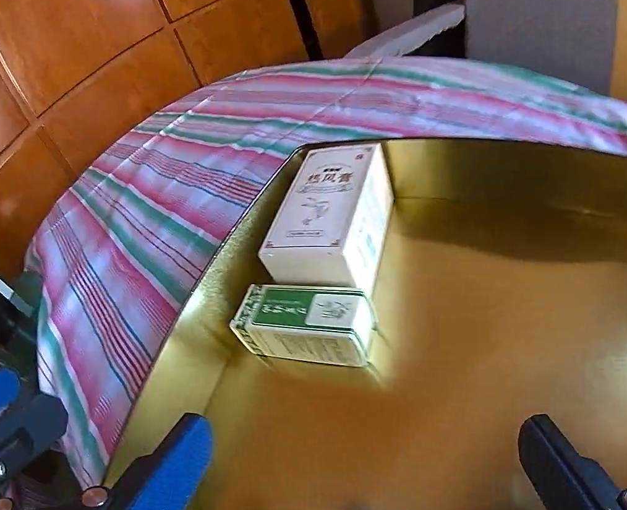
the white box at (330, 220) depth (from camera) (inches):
8.1
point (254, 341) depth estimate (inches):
8.3
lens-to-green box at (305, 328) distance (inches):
7.4
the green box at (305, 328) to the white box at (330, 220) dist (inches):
2.4
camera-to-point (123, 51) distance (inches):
28.4
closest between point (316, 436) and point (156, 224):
point (316, 436)
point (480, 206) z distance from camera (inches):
9.7
